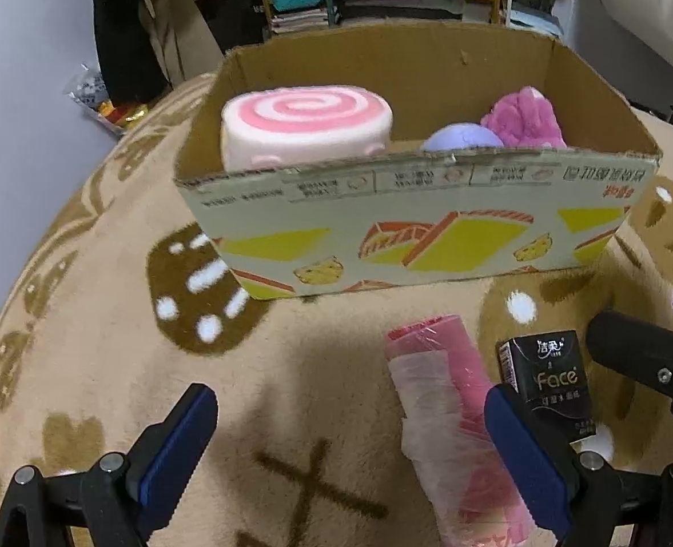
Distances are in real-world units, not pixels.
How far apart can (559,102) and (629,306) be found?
16.0cm

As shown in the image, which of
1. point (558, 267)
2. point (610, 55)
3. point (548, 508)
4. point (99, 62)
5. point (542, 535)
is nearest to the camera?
point (548, 508)

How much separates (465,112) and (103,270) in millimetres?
328

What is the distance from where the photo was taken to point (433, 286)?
214 millimetres

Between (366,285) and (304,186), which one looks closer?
(304,186)

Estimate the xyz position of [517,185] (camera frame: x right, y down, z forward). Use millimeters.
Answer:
(79, -40, 138)

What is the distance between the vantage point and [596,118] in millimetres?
167

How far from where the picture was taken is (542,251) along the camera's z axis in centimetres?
18.6

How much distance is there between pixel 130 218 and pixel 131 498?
280 millimetres

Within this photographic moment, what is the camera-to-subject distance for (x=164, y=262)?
0.243 meters

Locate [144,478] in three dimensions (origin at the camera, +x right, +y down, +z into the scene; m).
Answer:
(-0.045, 0.046, 0.062)

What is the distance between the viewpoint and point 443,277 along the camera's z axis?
208 mm

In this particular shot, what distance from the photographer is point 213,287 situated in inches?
9.08

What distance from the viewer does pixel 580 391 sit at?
0.148 m

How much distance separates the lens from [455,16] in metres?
0.820

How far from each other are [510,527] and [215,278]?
232 millimetres

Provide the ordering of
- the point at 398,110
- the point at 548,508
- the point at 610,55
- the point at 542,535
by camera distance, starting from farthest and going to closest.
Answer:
the point at 610,55, the point at 398,110, the point at 542,535, the point at 548,508

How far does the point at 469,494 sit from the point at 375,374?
0.275ft

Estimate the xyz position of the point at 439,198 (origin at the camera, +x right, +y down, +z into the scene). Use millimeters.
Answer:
(44, -33, 146)

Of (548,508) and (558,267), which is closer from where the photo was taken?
(548,508)

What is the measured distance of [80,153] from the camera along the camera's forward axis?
2.977 ft

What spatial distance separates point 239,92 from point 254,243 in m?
0.121

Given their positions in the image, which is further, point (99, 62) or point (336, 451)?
point (99, 62)
